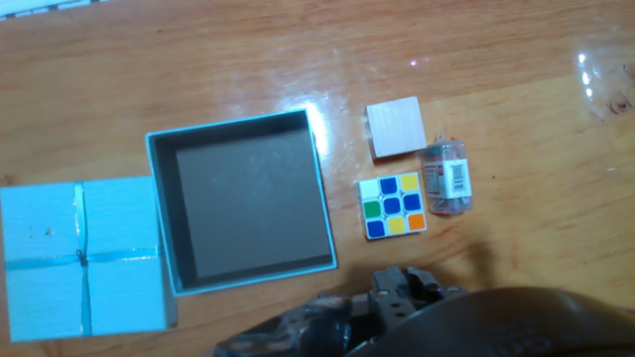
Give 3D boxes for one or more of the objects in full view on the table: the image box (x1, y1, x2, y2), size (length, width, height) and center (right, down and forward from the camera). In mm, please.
- open blue box: [147, 110, 337, 296], [151, 150, 60], [-67, 22, 439] mm

